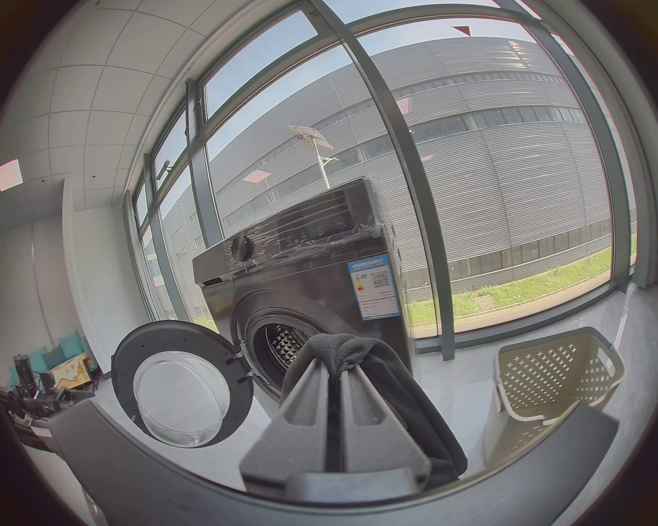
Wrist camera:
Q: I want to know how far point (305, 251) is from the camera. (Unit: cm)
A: 31.3 cm
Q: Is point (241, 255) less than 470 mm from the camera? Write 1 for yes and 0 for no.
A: 1
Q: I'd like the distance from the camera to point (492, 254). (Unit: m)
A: 0.685 m
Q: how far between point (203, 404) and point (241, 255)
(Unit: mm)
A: 431 mm
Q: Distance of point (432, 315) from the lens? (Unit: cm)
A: 84.7 cm
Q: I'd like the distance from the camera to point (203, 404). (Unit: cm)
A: 33.5 cm
